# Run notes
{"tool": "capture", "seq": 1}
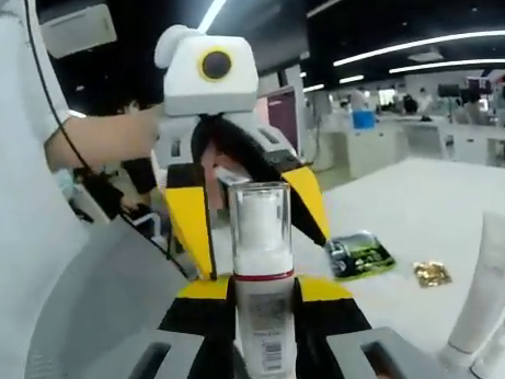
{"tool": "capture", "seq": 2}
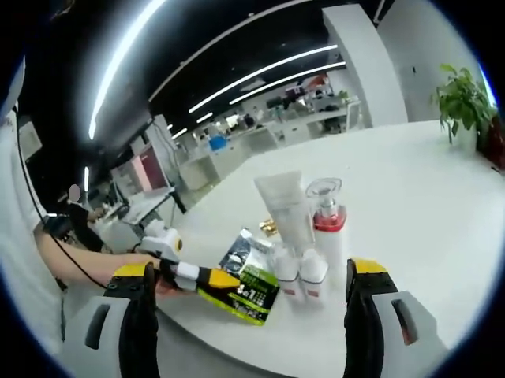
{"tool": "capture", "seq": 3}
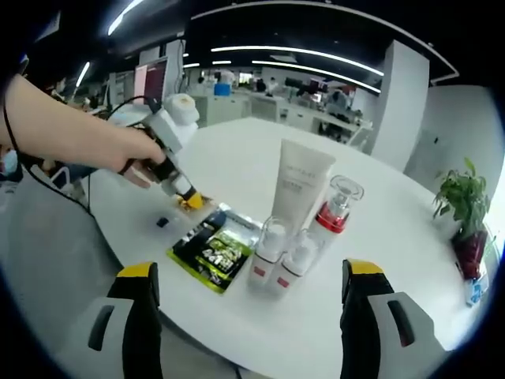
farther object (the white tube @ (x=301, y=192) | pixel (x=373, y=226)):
pixel (x=373, y=226)
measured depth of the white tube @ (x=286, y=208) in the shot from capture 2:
19.8 cm
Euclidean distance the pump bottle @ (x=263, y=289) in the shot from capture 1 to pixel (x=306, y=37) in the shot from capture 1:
60.5 cm
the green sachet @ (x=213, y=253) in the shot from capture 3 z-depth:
25.4 cm
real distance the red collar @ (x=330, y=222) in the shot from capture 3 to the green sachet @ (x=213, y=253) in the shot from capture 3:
18.5 cm
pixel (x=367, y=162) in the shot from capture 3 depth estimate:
76.2 cm
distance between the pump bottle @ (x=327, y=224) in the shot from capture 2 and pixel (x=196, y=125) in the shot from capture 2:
534.1 cm
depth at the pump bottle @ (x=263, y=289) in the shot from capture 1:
9.7 cm
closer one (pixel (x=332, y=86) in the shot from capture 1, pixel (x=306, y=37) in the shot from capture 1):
pixel (x=306, y=37) in the shot from capture 1
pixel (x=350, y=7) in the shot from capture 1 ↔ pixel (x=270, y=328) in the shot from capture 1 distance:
414.6 cm
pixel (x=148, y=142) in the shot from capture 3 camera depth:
18.3 cm
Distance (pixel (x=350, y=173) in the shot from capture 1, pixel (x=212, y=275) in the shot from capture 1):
335.2 cm
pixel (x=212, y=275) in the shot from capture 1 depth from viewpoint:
10.5 cm
